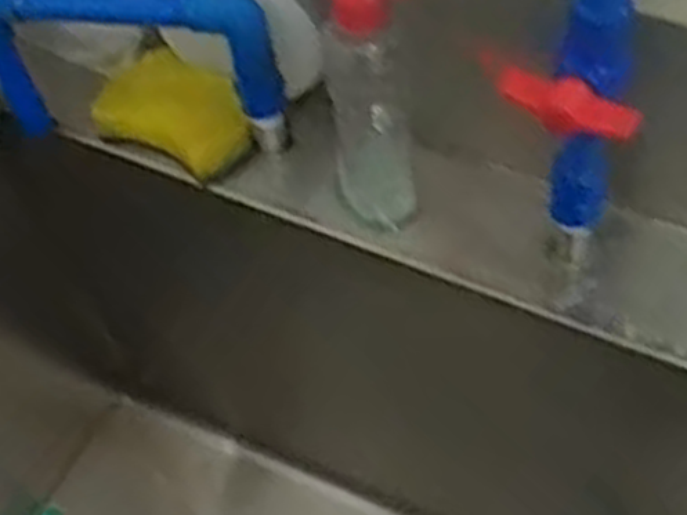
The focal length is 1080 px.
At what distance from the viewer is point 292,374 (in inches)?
43.96

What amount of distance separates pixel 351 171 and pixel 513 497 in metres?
0.594

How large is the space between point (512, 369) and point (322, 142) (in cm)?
47.0

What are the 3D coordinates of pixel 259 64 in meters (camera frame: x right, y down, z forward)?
(-0.048, -0.111, 0.639)

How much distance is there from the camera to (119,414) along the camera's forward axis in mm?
1029

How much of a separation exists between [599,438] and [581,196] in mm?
553

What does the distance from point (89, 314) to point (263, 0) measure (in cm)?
44.5

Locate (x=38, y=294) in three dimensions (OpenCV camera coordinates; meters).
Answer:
(-0.264, 0.033, 0.957)

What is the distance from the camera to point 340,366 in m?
1.122

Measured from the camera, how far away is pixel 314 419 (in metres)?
1.141

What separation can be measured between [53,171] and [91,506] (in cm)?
31.3

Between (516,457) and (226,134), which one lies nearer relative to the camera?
(226,134)

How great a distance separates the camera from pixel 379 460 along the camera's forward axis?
115.4 cm

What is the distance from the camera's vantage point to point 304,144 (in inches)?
27.96

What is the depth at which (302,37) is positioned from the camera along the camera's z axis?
66.4 cm

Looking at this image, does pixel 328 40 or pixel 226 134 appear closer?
pixel 328 40

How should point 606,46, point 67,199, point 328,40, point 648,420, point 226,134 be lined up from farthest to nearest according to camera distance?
point 648,420
point 67,199
point 226,134
point 328,40
point 606,46

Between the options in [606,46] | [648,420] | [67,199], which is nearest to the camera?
[606,46]

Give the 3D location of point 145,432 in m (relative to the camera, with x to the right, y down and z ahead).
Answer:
(-0.186, 0.166, 1.026)

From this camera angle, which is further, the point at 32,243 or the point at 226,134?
the point at 32,243

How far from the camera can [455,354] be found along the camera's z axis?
1.114 meters

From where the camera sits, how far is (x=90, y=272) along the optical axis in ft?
3.197

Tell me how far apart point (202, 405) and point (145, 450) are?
99 mm
